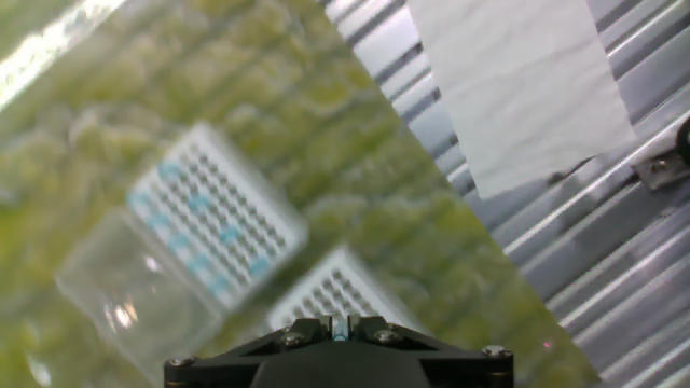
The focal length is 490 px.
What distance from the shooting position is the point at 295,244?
0.38 metres

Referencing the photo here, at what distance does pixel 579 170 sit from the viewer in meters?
0.42

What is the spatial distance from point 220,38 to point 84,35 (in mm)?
117

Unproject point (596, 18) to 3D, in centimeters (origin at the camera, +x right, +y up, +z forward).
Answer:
(20.8, 14.3, 41.0)

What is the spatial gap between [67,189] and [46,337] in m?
0.14

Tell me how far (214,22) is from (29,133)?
0.621ft

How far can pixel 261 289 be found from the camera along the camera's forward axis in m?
0.43

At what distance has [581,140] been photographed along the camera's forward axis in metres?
0.42

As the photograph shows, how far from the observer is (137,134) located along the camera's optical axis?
0.42 meters

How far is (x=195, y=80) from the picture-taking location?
0.42m

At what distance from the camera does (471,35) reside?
1.355ft

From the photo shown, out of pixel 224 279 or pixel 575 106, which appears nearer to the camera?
pixel 224 279

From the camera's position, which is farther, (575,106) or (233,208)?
(575,106)

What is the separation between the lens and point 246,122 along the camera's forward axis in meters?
0.42

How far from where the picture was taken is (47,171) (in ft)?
1.41

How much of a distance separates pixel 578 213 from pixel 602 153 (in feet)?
0.18

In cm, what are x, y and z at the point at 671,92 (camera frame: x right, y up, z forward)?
(27.3, 8.2, 41.3)

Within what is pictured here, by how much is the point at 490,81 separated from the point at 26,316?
0.46 m

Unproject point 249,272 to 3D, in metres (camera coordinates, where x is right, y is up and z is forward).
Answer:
(-0.077, -0.064, 0.379)

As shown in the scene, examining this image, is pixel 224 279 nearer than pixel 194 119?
Yes

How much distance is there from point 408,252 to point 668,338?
240 mm
